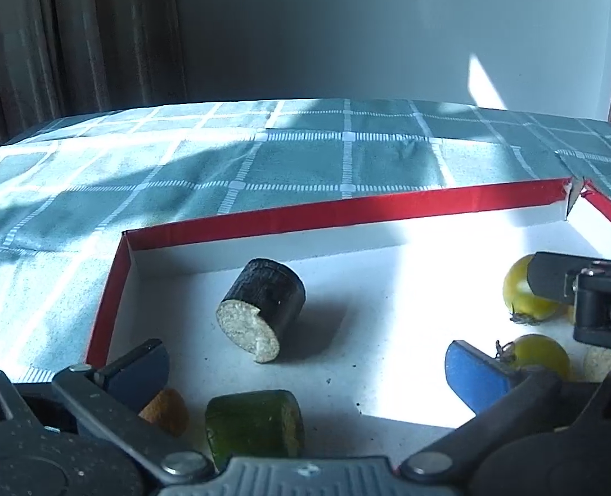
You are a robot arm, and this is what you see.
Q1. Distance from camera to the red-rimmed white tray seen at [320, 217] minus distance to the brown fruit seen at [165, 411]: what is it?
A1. 0.102 meters

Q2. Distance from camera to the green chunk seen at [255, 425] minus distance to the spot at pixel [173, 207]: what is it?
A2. -0.186 meters

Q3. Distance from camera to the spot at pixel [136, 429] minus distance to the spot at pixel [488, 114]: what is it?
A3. -0.450 meters

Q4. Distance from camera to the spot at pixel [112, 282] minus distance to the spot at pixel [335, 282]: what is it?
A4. -0.039 meters

